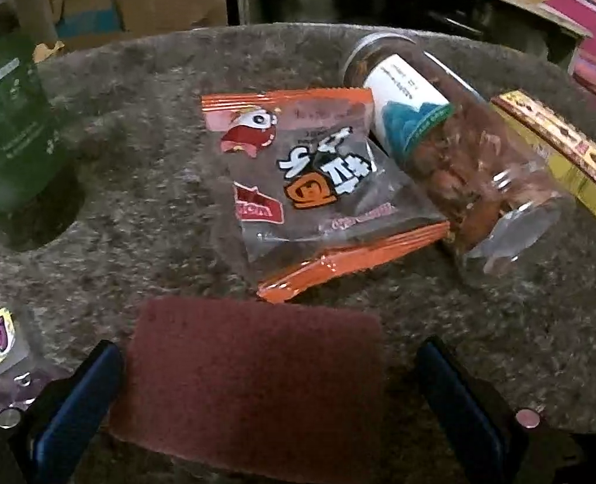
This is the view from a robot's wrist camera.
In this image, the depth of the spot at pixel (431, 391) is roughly 9.9 centimetres.
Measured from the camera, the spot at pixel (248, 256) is 11.9 centimetres away.
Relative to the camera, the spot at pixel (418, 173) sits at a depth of 14.9 centimetres.
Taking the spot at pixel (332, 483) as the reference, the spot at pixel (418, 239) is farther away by 3.7 centimetres.
